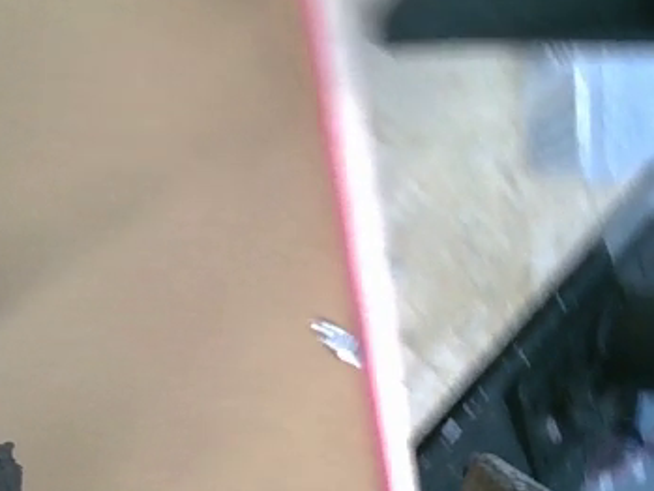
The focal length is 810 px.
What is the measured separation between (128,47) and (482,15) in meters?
0.099

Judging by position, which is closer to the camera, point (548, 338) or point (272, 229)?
point (272, 229)

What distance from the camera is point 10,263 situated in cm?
21.0

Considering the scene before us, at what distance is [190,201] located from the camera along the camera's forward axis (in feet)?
0.833

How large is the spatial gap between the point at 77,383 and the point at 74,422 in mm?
12

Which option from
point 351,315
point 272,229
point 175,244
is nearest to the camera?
point 175,244

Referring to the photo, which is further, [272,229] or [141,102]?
[272,229]

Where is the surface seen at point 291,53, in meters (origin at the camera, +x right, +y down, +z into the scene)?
(-0.013, -0.065, 0.284)

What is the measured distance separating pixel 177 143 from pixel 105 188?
29mm

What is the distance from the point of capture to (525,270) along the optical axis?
0.412 m

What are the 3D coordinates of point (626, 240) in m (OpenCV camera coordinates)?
(0.181, -0.001, 0.500)

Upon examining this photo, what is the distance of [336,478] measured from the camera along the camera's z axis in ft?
1.023

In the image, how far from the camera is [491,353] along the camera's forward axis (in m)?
0.395

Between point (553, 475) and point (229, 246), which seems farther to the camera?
point (553, 475)

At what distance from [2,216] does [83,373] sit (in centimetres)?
5.1

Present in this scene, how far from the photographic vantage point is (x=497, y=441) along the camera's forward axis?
405 mm

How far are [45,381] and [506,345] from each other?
252mm

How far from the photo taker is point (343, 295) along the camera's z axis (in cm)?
31.0

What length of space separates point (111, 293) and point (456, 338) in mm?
185

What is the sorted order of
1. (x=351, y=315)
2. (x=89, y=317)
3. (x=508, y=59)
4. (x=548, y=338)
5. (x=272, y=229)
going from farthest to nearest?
(x=548, y=338) → (x=508, y=59) → (x=351, y=315) → (x=272, y=229) → (x=89, y=317)

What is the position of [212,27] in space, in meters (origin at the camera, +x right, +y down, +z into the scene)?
(-0.036, -0.067, 0.258)

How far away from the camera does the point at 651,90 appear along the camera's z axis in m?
0.412

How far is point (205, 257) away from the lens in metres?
0.259
